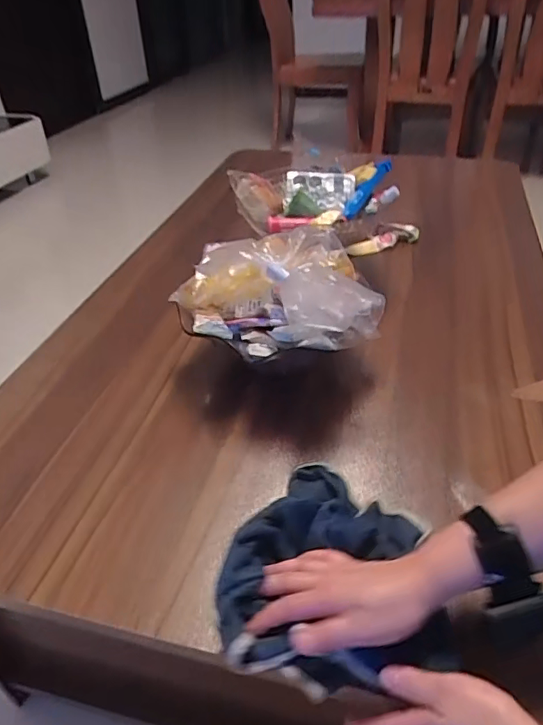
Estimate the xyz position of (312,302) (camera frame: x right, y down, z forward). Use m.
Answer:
(0.048, -0.072, 0.626)

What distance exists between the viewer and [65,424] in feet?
2.46

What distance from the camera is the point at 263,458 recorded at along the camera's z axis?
641mm

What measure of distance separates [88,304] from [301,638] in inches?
27.52

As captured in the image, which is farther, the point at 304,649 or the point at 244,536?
the point at 244,536

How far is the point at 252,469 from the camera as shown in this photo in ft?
2.06

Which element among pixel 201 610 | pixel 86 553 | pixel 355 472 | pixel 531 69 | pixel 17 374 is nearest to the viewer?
pixel 201 610

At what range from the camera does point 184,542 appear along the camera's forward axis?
0.56 metres

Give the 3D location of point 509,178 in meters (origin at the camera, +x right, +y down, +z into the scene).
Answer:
(0.633, -0.490, 1.402)

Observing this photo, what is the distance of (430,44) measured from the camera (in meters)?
2.16

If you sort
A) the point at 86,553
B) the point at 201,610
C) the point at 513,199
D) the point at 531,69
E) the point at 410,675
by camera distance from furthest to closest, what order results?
the point at 531,69, the point at 513,199, the point at 86,553, the point at 201,610, the point at 410,675

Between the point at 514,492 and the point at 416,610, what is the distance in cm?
12.3

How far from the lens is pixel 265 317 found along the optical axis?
67.0 cm

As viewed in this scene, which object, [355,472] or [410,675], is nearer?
[410,675]

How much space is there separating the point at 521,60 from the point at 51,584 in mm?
2623

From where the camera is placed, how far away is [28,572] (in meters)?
0.53

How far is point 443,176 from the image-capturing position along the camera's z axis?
1.59m

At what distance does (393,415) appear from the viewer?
67.7cm

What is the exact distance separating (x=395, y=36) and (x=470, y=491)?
234.3cm

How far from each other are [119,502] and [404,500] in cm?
32.3

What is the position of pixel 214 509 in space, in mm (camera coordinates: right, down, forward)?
(-63, 163, 584)

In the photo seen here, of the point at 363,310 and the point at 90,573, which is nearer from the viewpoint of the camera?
the point at 90,573

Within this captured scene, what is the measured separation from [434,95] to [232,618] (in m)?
2.59
